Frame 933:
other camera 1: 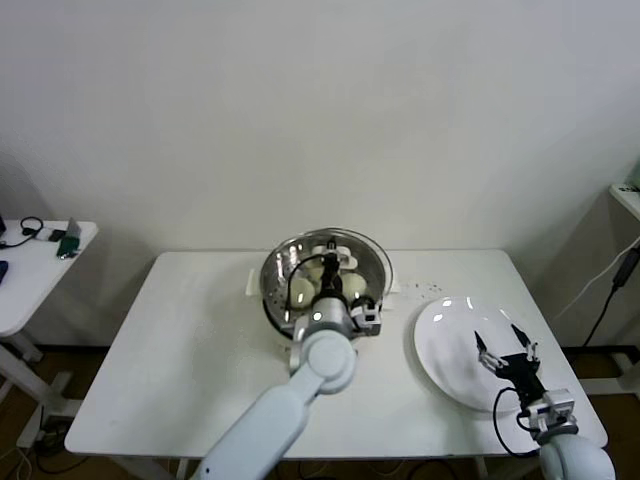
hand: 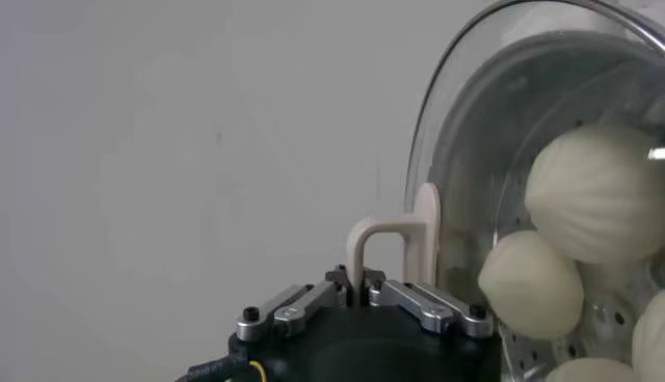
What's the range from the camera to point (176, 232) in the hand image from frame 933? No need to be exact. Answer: 47 centimeters
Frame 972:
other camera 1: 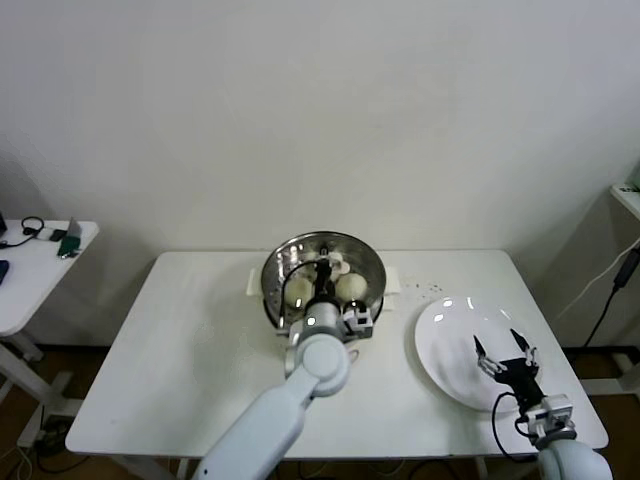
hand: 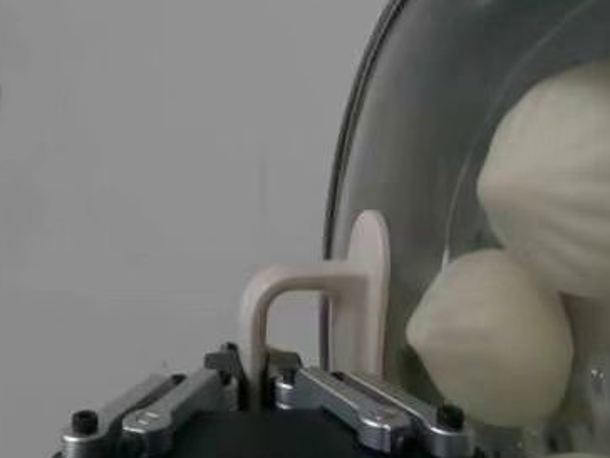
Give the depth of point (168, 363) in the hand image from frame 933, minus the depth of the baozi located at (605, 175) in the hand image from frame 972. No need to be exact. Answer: 30 centimeters
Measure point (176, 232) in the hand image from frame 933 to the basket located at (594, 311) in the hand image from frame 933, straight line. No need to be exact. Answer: 46 centimeters
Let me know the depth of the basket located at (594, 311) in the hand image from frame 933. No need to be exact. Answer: 22 centimeters
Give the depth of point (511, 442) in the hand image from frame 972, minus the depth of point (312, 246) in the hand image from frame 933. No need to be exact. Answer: -20 centimeters
